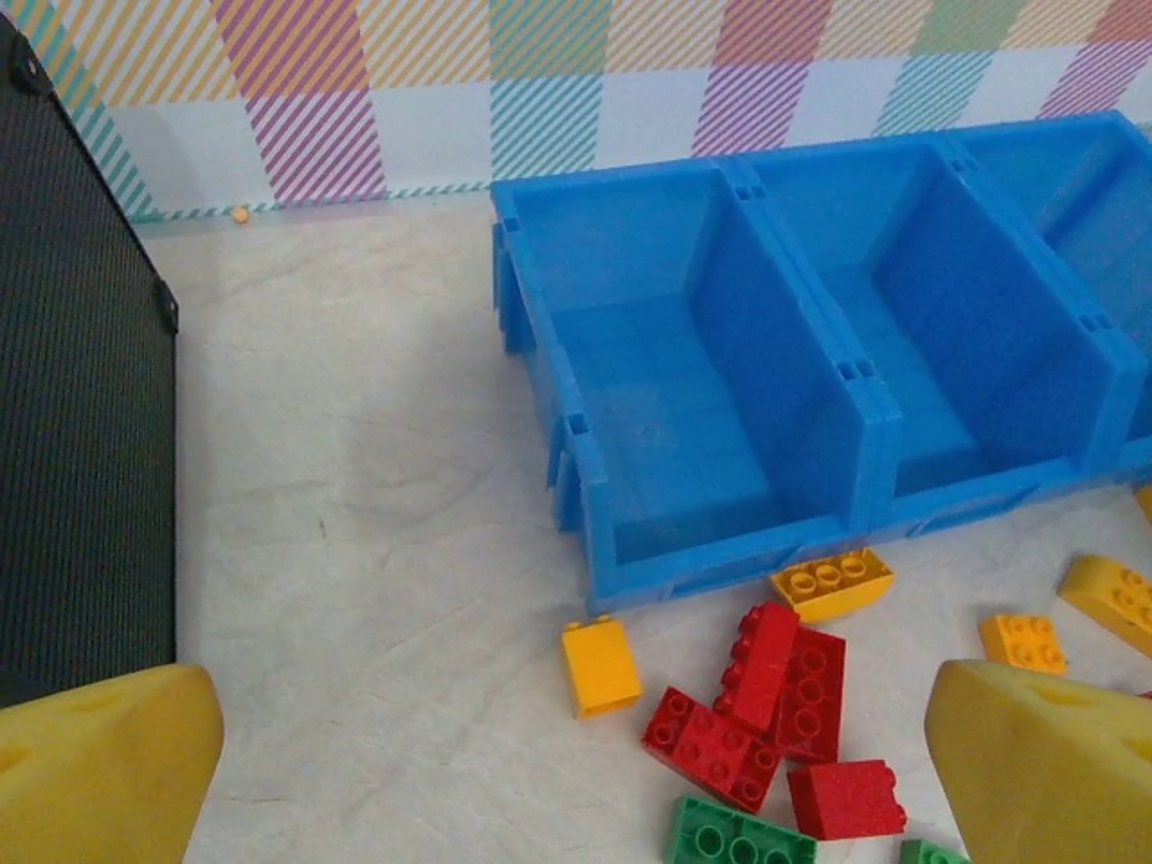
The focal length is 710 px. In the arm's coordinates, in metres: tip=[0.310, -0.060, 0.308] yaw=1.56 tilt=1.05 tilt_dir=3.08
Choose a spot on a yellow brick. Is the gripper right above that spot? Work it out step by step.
Yellow brick: at (598, 656)
Spot straight below the gripper: (517, 853)
Gap right in the image ~ 0.037 m
Gap up in the image ~ 0.084 m
Image right, in the arm's axes = (cos(yaw), sin(yaw)) = (cos(1.56), sin(1.56)) = (0.011, 1.000)
Image up, in the arm's axes = (-sin(yaw), cos(yaw)) = (-1.000, 0.011)
Move = gap right * image right + gap up * image up = 0.037 * (0.011, 1.000) + 0.084 * (-1.000, 0.011) = (-0.084, 0.038) m
Goal = tip + move = (0.310, -0.060) + (-0.084, 0.038) = (0.226, -0.022) m
Length of the move = sqrt((-0.084)**2 + 0.038**2) = 0.092 m
Lined up (within 0.02 m)? 0.092 >= 0.02, so no
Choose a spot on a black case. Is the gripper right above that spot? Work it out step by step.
Black case: at (85, 305)
Spot straight below the gripper: (517, 853)
Gap right in the image ~ -0.208 m
Gap up in the image ~ 0.208 m
Image right, in the arm's axes = (cos(yaw), sin(yaw)) = (cos(1.56), sin(1.56)) = (0.011, 1.000)
Image up, in the arm's axes = (-sin(yaw), cos(yaw)) = (-1.000, 0.011)
Move = gap right * image right + gap up * image up = -0.208 * (0.011, 1.000) + 0.208 * (-1.000, 0.011) = (-0.210, -0.206) m
Goal = tip + move = (0.310, -0.060) + (-0.210, -0.206) = (0.100, -0.266) m
Length of the move = sqrt((-0.210)**2 + (-0.206)**2) = 0.294 m
Lined up (within 0.02 m)? 0.294 >= 0.02, so no
